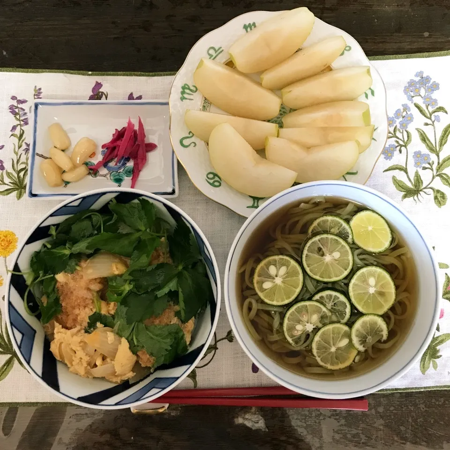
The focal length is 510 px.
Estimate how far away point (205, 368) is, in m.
0.418
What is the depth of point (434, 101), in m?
0.462
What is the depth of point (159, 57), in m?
0.480
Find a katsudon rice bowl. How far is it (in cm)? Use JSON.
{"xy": [113, 298], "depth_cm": 35.0}
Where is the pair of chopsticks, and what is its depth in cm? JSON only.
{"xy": [256, 399], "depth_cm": 41.5}
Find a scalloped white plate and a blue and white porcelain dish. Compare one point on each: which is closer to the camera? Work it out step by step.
Scalloped white plate: pixel (197, 101), depth ~ 44.1 cm
Blue and white porcelain dish: pixel (41, 345), depth ~ 35.6 cm
Compare the depths: 35.6 < 44.1
Answer: blue and white porcelain dish
